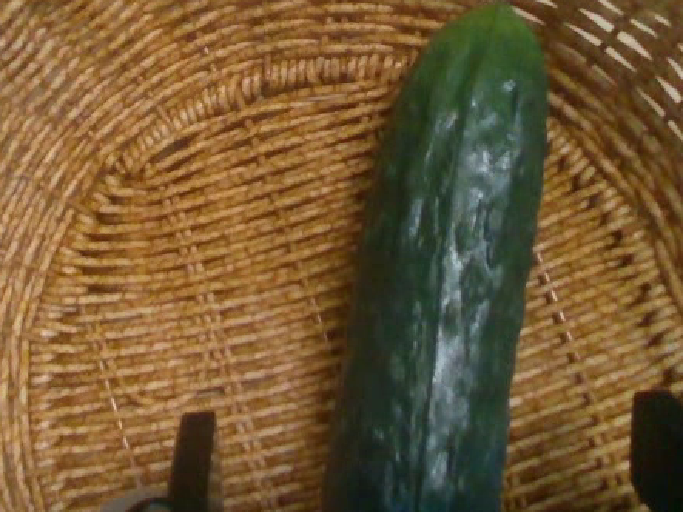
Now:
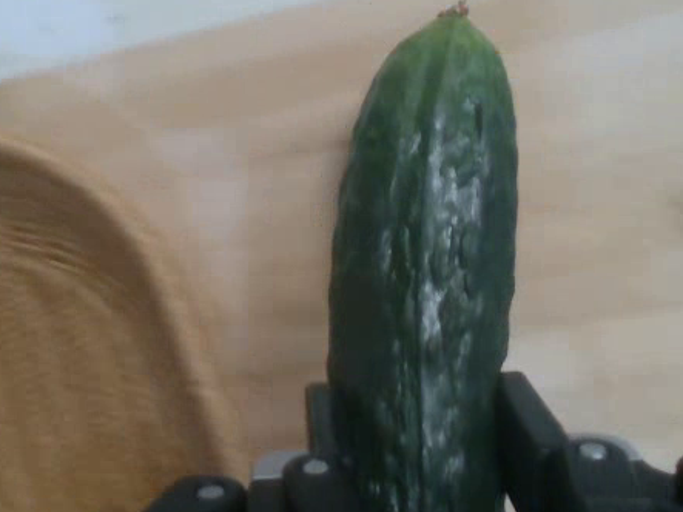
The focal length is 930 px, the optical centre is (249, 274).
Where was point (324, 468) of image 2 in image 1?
on the gripper
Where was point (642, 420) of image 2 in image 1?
out of view
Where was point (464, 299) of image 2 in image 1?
moved
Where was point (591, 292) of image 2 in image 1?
out of view
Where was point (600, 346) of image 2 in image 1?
out of view
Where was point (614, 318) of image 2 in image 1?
out of view
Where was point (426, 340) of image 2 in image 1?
moved
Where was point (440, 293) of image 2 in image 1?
moved
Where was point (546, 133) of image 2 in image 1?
out of view
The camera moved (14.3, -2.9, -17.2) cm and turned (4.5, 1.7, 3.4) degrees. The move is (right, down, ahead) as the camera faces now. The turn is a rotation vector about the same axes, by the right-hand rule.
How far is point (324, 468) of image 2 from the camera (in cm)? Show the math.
In image 1: it moves with the camera, so can't triangulate
Estimated depth ≈ 13.8 cm
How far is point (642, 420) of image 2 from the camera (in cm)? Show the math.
In image 1: out of view, so can't triangulate
Estimated depth ≈ 36.4 cm
